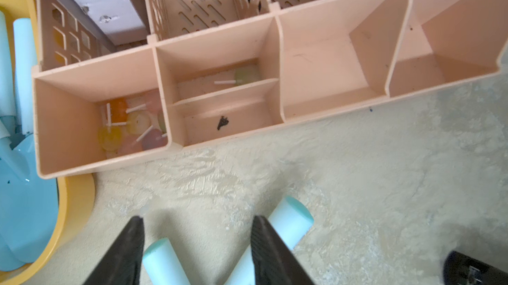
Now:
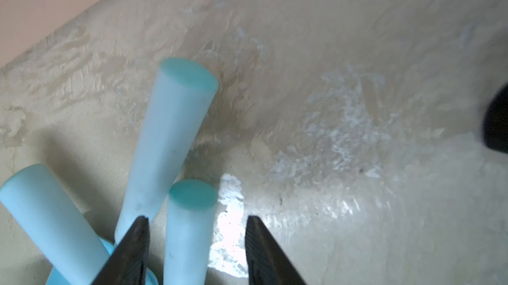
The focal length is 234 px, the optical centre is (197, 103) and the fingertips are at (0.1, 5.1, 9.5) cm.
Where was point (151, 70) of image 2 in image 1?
[253, 190]
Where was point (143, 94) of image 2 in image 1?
[244, 204]
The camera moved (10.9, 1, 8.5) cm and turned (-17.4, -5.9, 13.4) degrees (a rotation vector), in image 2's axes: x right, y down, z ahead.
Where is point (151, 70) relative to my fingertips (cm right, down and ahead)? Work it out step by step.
In image 1: (253, 190)
Lens distortion: small
With the camera's turn undone = (253, 190) rotated by (17.4, 5.9, -13.4) degrees = (286, 100)
Shift in x = 286 − 151 = 135 px
Pixels from centre = 286 − 197 = 89 px
Depth = (focal length × move right − pixels from centre × move ahead) ÷ shift = (234 × 10.9 − 89 × 8.5) ÷ 135 = (2550.6 − 756.5) ÷ 135 = 1794.1 ÷ 135 = 13.3 cm
Right of the camera ≈ -2.6 cm
Down from the camera ≈ -1.7 cm
Offset = (right, down, depth) − fingertips = (-2.6, -1.7, 13.3) − (0.1, 5.1, 9.5) = (-2.7, -6.8, 3.8) cm
Between the fingers? no
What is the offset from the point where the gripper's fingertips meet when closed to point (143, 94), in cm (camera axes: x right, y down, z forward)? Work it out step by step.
In image 1: (244, 204)
Lens distortion: small
With the camera's turn undone = (244, 204) rotated by (17.4, 5.9, -13.4) degrees = (279, 114)
Shift in x = 279 − 143 = 136 px
Pixels from centre = 279 − 197 = 82 px
Depth = (focal length × move right − pixels from centre × move ahead) ÷ shift = (234 × 10.9 − 82 × 8.5) ÷ 136 = (2550.6 − 697) ÷ 136 = 1853.6 ÷ 136 = 13.6 cm
Right of the camera = (x − centre x) × depth ÷ focal length = (143 − 197) × 13.6 ÷ 234 = -3.1 cm
Down from the camera = (y − centre y) × depth ÷ focal length = (94 − 103) × 13.6 ÷ 234 = -0.5 cm
Offset = (right, down, depth) − fingertips = (-3.1, -0.5, 13.6) − (0.1, 5.1, 9.5) = (-3.2, -5.6, 4.1) cm
Between the fingers? no
